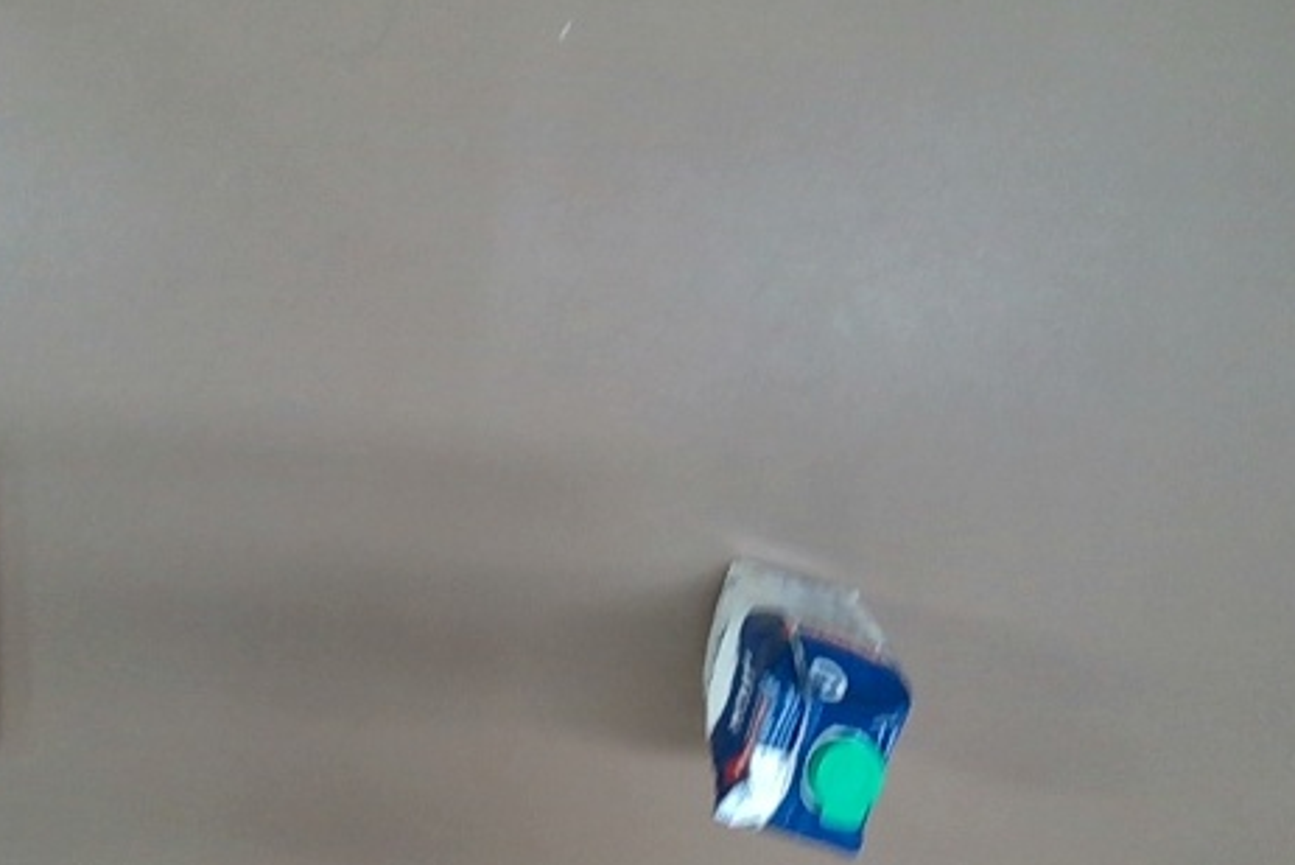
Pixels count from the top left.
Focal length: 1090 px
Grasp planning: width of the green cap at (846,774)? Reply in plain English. The green cap at (846,774) is approximately 2.9 centimeters in width.
